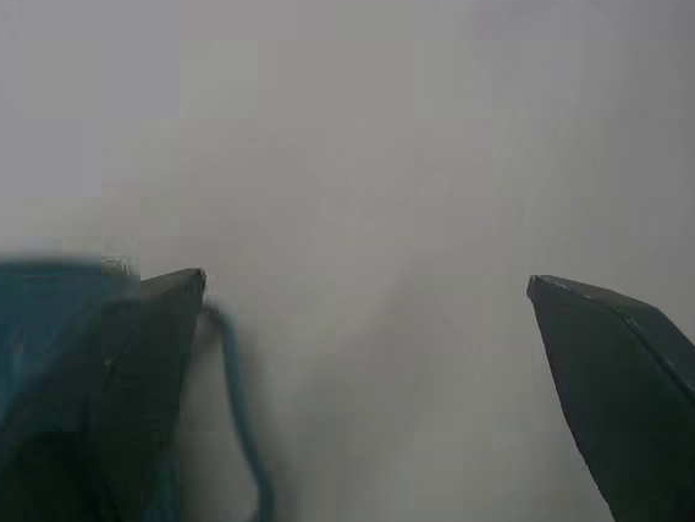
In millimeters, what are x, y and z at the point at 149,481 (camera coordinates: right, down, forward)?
(-29, 33, 70)

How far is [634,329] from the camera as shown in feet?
0.230

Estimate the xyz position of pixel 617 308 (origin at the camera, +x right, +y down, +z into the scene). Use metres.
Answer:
(0.041, 0.007, 0.074)

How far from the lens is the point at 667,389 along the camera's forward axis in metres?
0.063

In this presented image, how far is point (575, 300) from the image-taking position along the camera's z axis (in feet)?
0.276

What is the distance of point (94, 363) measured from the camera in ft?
0.196

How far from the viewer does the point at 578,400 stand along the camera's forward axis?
8.3 centimetres

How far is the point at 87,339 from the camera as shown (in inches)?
2.44

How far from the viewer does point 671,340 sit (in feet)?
0.222

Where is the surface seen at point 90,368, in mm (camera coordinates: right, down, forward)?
(-32, 14, 59)

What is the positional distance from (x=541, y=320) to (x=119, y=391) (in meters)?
0.077

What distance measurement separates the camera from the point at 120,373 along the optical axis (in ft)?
0.203

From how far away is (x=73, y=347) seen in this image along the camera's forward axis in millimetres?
60

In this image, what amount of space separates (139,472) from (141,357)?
1.7cm
